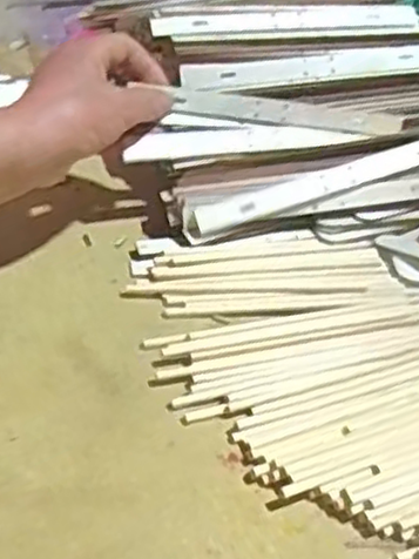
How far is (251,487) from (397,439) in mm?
79

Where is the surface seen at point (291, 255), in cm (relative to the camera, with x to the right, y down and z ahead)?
(5.3, -1.6, 53.9)

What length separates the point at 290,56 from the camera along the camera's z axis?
579 millimetres

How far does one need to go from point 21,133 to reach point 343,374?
0.216m

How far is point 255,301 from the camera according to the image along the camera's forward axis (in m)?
0.506

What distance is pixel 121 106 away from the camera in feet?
1.550

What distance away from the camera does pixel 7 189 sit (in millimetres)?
443

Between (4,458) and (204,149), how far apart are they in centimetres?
24.3

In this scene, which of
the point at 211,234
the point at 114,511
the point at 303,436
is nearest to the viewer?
the point at 114,511

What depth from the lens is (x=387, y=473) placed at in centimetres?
41.6

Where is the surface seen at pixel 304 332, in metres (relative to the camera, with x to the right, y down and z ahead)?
(0.054, 0.030, 0.485)

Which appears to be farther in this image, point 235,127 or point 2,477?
point 235,127

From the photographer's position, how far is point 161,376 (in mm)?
457

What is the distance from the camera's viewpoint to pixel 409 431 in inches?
17.19

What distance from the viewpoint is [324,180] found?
546 millimetres

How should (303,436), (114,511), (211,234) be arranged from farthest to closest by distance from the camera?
(211,234) → (303,436) → (114,511)

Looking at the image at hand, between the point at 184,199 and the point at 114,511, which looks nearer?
the point at 114,511

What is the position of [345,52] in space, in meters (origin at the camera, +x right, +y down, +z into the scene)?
(0.096, -0.161, 0.587)

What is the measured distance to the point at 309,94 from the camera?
571mm

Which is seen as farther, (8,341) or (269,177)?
(269,177)

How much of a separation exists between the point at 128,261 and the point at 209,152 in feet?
0.297

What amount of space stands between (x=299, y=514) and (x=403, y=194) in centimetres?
24.8

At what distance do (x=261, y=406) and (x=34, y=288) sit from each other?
157 mm
